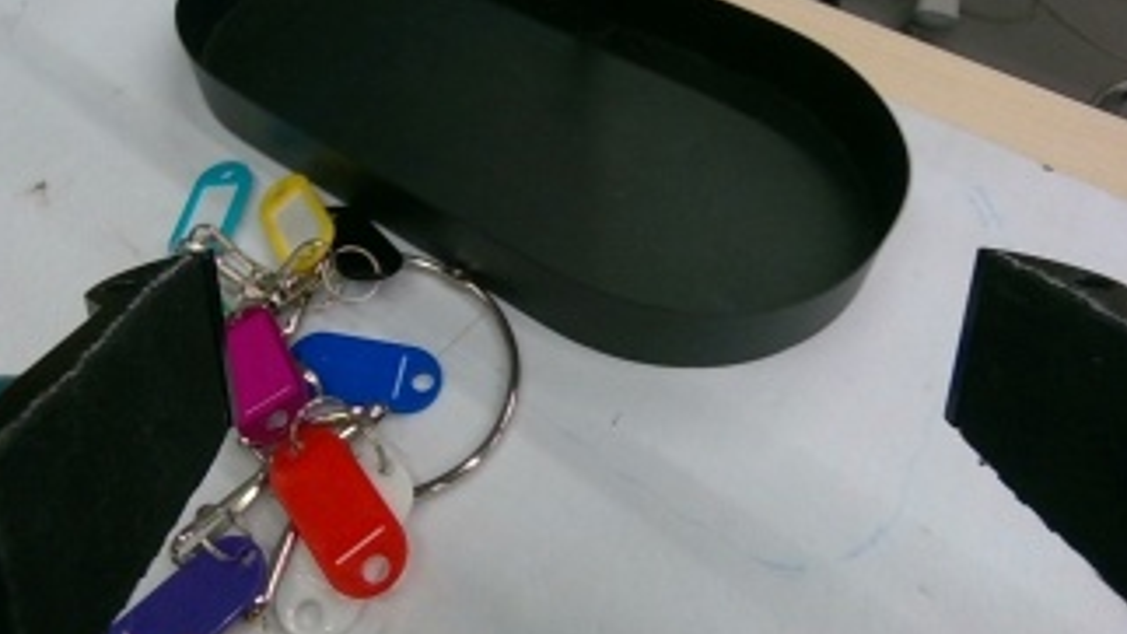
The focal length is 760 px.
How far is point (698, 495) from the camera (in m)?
0.211
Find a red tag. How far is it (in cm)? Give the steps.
Location: (351, 530)
Endpoints: (295, 446), (387, 587)
Apparent size = sqrt((387 - 295)^2 + (587 - 446)^2) = 168 px
Actual size: about 4.3 cm
Distance from the camera = focal length * actual size / apparent size = 760 * 4.3 / 168 = 19.5 cm
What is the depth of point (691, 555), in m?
0.201
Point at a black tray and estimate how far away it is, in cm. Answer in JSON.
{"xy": [603, 134], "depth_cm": 30.1}
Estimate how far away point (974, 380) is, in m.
0.091
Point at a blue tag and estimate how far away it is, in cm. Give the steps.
Location: (369, 373)
Endpoints: (303, 362), (438, 384)
Apparent size = sqrt((438 - 303)^2 + (384 - 362)^2) = 137 px
Actual size: about 4.1 cm
Distance from the camera = focal length * actual size / apparent size = 760 * 4.1 / 137 = 22.7 cm
